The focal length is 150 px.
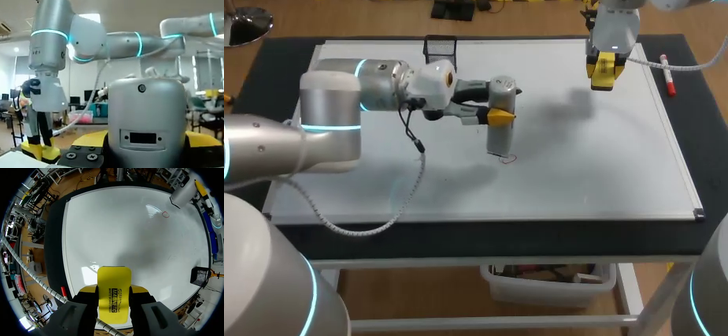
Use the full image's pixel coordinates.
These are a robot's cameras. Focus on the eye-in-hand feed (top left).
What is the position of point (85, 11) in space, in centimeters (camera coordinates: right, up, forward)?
(-60.3, 144.5, 273.9)

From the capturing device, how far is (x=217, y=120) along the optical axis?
1.849m

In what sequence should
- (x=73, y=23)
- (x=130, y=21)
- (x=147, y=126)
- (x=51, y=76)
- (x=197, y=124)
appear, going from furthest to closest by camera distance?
(x=130, y=21), (x=197, y=124), (x=73, y=23), (x=51, y=76), (x=147, y=126)

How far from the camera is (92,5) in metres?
2.514

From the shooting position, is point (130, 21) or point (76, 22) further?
point (130, 21)

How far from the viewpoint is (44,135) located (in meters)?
0.347

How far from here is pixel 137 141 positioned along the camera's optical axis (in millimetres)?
75

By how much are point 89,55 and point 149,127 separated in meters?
0.342

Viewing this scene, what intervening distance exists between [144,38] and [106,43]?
153mm

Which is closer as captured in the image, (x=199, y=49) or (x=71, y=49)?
(x=71, y=49)

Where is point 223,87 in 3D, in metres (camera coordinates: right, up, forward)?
(3.647, -0.214, 3.911)

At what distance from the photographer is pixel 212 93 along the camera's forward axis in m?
3.827

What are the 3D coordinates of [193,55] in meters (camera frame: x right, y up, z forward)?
(2.809, 0.973, 4.530)

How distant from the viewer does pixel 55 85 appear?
311 mm

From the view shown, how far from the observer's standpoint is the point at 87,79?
16.125 feet

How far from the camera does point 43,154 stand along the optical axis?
305 mm

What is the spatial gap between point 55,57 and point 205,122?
2549 millimetres

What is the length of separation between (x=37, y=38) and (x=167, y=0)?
8.705 feet

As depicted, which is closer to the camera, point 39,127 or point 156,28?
point 39,127

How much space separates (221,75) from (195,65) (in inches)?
40.05

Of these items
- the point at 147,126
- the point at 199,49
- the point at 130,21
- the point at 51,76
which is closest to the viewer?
the point at 147,126

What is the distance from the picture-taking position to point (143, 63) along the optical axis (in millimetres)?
4802

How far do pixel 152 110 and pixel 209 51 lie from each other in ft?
17.328
